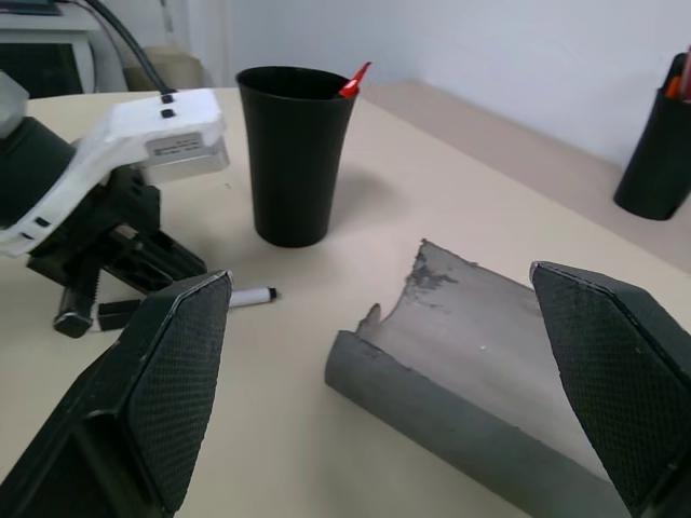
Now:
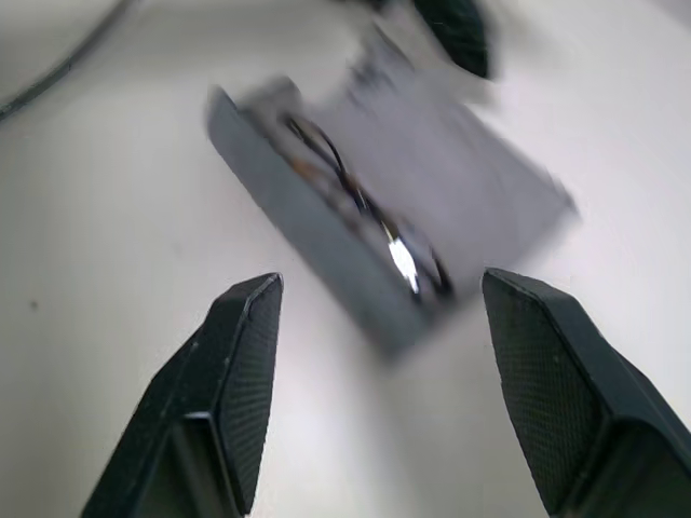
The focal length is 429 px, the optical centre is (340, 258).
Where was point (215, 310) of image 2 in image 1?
on the gripper
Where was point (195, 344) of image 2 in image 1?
on the gripper
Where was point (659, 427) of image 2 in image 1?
on the gripper
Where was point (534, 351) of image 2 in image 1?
on the gripper
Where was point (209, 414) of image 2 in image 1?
on the gripper
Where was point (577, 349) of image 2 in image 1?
on the gripper
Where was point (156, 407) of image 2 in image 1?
on the gripper
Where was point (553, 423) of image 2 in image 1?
on the gripper
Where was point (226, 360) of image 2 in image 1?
on the gripper
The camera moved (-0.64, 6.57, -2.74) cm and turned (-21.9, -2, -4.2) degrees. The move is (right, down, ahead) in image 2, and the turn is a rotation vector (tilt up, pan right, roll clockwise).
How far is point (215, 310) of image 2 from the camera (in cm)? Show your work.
Match in image 1: it moves with the camera, so can't triangulate
Depth by eye ≈ 7.5 cm
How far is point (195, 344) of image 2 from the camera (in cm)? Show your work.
Match in image 1: it moves with the camera, so can't triangulate
Depth by eye ≈ 6.8 cm
